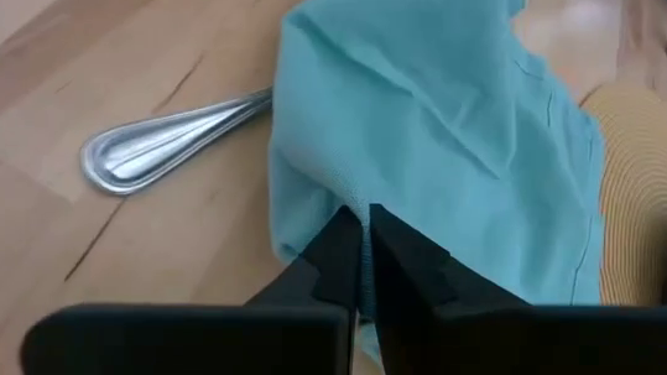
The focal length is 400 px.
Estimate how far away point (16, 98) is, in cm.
11.6
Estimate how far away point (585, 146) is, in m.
0.260
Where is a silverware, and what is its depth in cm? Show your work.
Position in the image: (136, 151)
Endpoints: (84, 173), (254, 116)
Size in pixels = √((254 - 84)² + (173 - 116)²) = 179 px
True size ≈ 6.0 cm
Distance from the camera = focal length · true size / size in pixels = 400 · 6.0 / 179 = 13.4 cm
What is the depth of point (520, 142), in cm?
21.8
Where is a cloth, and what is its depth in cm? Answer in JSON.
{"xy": [433, 126], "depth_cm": 18.9}
